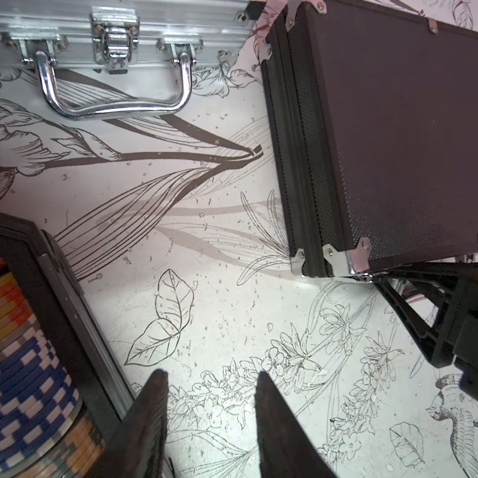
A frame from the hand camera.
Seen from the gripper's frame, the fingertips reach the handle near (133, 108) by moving 0.058 m to the left, 0.076 m up and 0.154 m forward.
